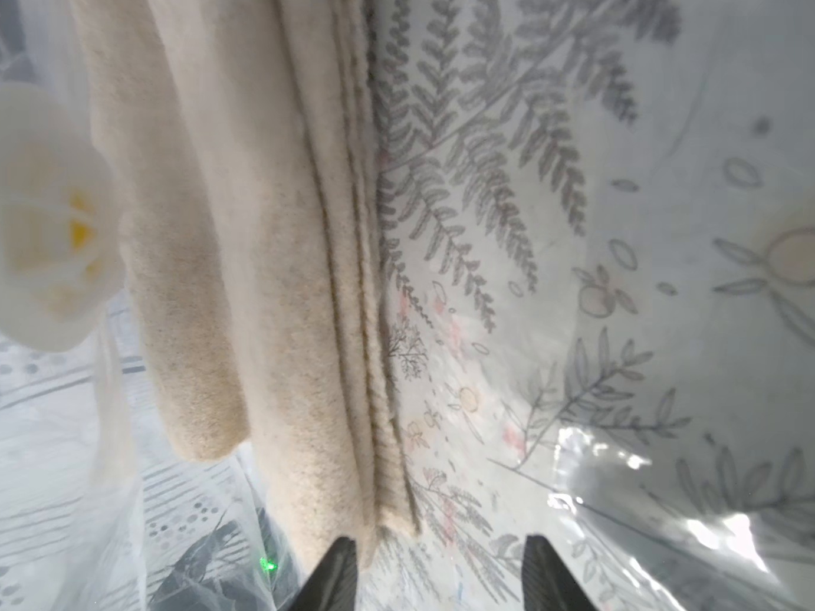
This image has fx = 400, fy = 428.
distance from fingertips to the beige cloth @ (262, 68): 5.4 inches
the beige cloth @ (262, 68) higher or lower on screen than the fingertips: higher
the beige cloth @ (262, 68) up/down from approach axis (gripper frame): up: 4.0 inches
